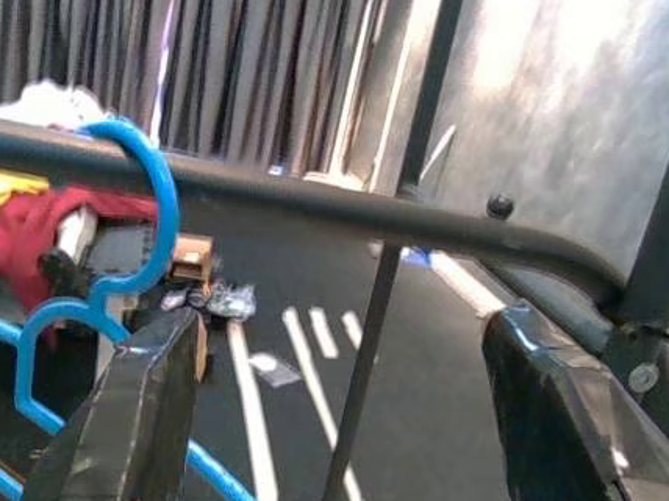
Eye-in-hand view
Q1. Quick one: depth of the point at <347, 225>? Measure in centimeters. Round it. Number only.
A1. 23

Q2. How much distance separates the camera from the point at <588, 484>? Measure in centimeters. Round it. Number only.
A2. 7

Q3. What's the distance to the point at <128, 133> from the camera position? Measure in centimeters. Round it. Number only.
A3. 19

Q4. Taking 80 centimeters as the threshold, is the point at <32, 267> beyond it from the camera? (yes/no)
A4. Yes.

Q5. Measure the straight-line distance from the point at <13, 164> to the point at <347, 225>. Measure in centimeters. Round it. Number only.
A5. 11

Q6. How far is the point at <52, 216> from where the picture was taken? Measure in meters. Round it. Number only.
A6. 1.20

